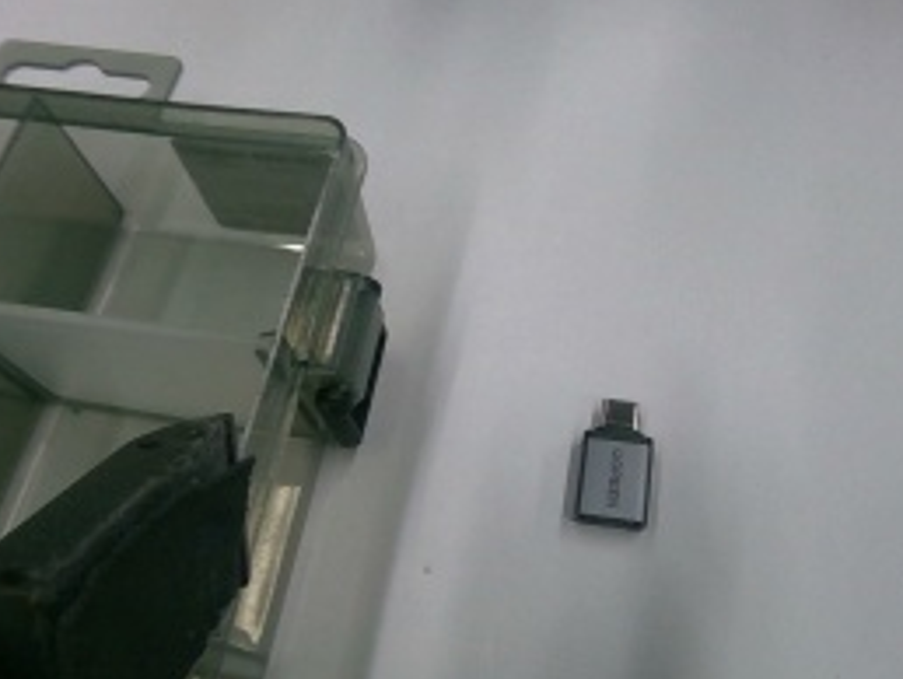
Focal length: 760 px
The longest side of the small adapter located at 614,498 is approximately 25 mm.
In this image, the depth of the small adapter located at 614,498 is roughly 147 mm.
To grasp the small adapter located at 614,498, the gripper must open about 13 mm.
